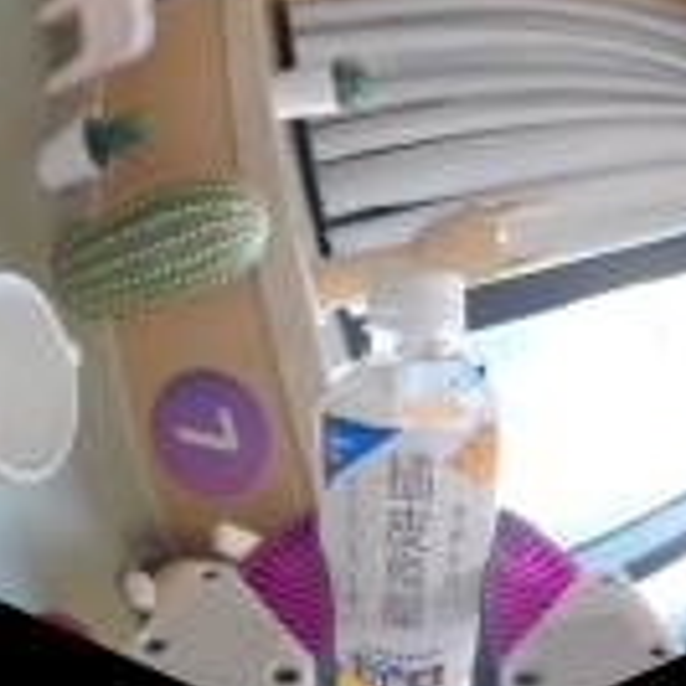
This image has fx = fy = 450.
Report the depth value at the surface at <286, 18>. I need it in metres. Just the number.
0.666
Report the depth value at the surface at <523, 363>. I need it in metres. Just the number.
0.981
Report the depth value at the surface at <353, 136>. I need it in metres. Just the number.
0.638
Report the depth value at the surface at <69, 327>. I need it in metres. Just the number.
0.326
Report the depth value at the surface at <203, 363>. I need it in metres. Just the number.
0.386
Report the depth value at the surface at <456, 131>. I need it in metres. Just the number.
0.645
